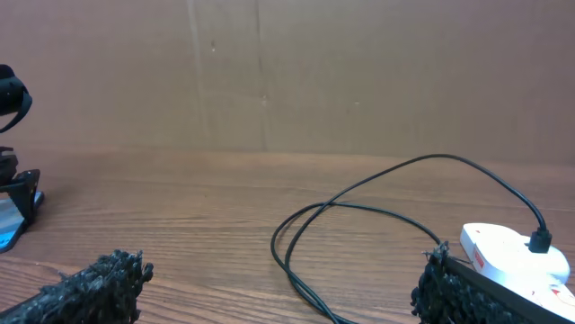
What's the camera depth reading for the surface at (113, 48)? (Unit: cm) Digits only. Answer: 63.6
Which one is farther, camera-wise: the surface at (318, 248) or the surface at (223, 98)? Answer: surface at (223, 98)
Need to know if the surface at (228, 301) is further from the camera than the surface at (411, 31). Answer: No
